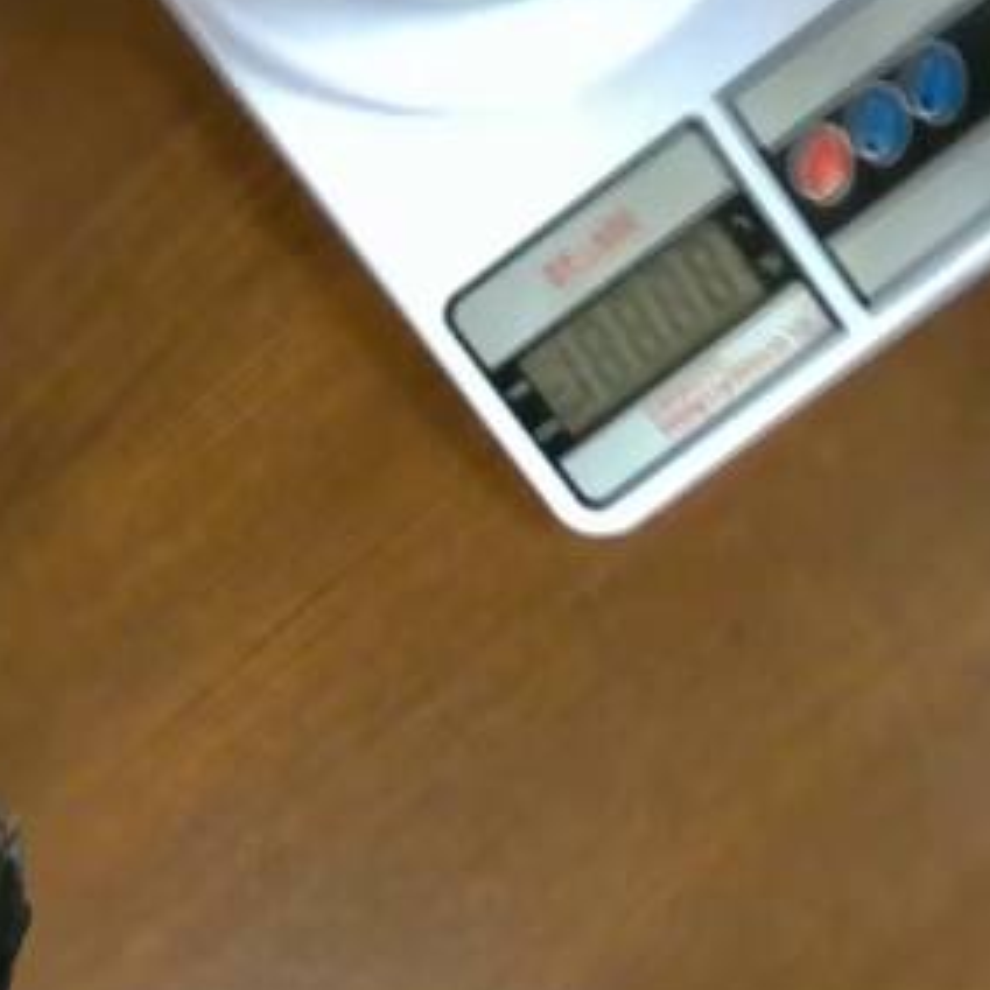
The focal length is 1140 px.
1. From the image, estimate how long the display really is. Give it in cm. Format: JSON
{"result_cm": 5.2}
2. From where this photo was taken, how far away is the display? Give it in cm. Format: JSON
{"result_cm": 24.3}
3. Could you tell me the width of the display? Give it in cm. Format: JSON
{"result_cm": 2.0}
